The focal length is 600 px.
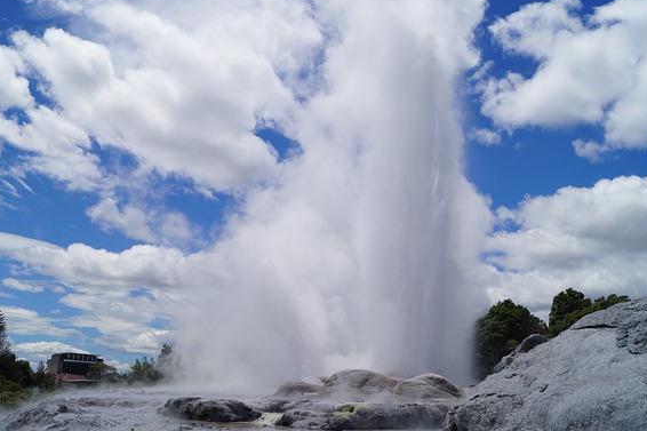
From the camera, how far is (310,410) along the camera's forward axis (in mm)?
19805

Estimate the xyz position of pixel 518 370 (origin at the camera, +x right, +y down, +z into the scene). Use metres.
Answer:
(2.41, 1.92, 7.41)

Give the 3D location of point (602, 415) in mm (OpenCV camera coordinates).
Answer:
(2535, 1815, 5460)

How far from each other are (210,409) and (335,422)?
442cm

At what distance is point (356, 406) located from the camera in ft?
64.4

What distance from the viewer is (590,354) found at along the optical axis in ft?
21.2

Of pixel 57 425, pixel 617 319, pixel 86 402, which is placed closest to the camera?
pixel 617 319

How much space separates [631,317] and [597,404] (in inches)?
62.2

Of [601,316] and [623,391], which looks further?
[601,316]

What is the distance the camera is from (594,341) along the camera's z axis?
6620mm

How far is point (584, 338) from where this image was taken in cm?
685

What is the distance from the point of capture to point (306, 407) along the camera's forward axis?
827 inches

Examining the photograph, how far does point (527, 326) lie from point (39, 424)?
2393 inches

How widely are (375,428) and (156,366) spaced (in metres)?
54.5

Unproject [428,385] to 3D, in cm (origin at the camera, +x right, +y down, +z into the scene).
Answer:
(480, 782, 2748)

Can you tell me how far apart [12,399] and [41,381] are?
19.2 m

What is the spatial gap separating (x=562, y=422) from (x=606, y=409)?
0.45m

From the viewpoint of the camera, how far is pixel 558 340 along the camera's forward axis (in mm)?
7352

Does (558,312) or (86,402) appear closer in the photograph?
(86,402)

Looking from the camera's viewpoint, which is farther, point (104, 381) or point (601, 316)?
point (104, 381)

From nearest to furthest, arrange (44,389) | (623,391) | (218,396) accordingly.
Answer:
(623,391), (218,396), (44,389)

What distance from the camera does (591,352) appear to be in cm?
648

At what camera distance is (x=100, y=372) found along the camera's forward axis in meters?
72.7
